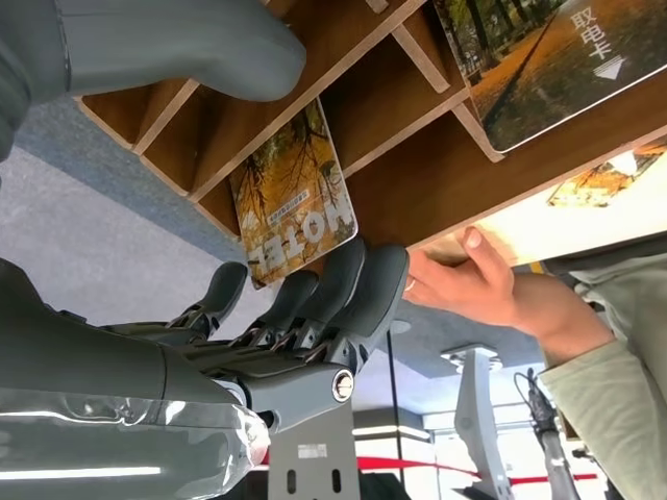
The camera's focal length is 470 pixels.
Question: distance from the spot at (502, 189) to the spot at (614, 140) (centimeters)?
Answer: approximately 3.0 centimeters

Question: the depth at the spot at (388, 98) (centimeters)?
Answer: approximately 13.3 centimeters

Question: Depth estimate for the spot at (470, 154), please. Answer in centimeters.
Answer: approximately 14.9 centimeters

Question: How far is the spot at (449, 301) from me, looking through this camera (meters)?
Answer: approximately 0.451 meters

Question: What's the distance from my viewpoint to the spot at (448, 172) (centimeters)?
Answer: approximately 15.4 centimeters

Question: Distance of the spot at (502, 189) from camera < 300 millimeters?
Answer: yes

